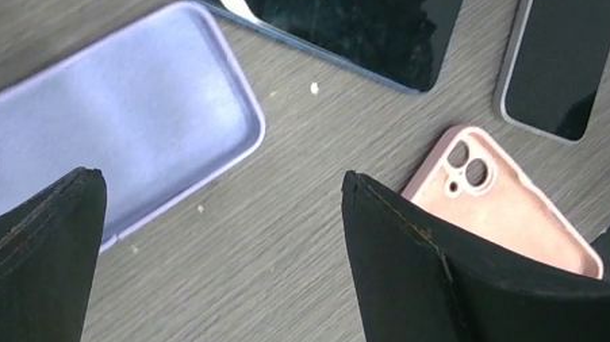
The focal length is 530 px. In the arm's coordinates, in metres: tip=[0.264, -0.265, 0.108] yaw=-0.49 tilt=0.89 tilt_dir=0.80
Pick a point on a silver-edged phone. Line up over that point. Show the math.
Silver-edged phone: pixel (574, 7)
Spot straight below the gripper: (157, 152)
Offset right in the image ~ 0.243 m
Offset up in the image ~ 0.076 m
Image right, in the arm's axes = (cos(yaw), sin(yaw)) = (cos(-0.49), sin(-0.49)) = (0.882, -0.471)
Image up, in the arm's axes = (-sin(yaw), cos(yaw)) = (0.471, 0.882)
Move = offset right * image right + offset up * image up = 0.243 * (0.882, -0.471) + 0.076 * (0.471, 0.882) = (0.250, -0.047) m
Target = tip + move = (0.264, -0.265) + (0.250, -0.047) = (0.514, -0.312) m
Length of the move = sqrt(0.250**2 + (-0.047)**2) = 0.254 m
Lined up already (within 0.02 m)? 0.254 >= 0.02, so no
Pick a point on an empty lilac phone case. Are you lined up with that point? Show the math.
Empty lilac phone case: pixel (71, 135)
Spot straight below the gripper: (157, 152)
Offset right in the image ~ -0.037 m
Offset up in the image ~ 0.008 m
Image right, in the arm's axes = (cos(yaw), sin(yaw)) = (cos(-0.49), sin(-0.49)) = (0.882, -0.471)
Image up, in the arm's axes = (-sin(yaw), cos(yaw)) = (0.471, 0.882)
Move = offset right * image right + offset up * image up = -0.037 * (0.882, -0.471) + 0.008 * (0.471, 0.882) = (-0.029, 0.024) m
Target = tip + move = (0.264, -0.265) + (-0.029, 0.024) = (0.235, -0.241) m
Length of the move = sqrt((-0.029)**2 + 0.024**2) = 0.038 m
Lined up (within 0.02 m)? 0.038 >= 0.02, so no
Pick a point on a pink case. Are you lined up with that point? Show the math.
Pink case: pixel (503, 196)
Spot straight below the gripper: (157, 152)
Offset right in the image ~ 0.200 m
Offset up in the image ~ -0.033 m
Image right, in the arm's axes = (cos(yaw), sin(yaw)) = (cos(-0.49), sin(-0.49)) = (0.882, -0.471)
Image up, in the arm's axes = (-sin(yaw), cos(yaw)) = (0.471, 0.882)
Move = offset right * image right + offset up * image up = 0.200 * (0.882, -0.471) + (-0.033) * (0.471, 0.882) = (0.161, -0.123) m
Target = tip + move = (0.264, -0.265) + (0.161, -0.123) = (0.425, -0.388) m
Length of the move = sqrt(0.161**2 + (-0.123)**2) = 0.203 m
Lined up (within 0.02 m)? 0.203 >= 0.02, so no
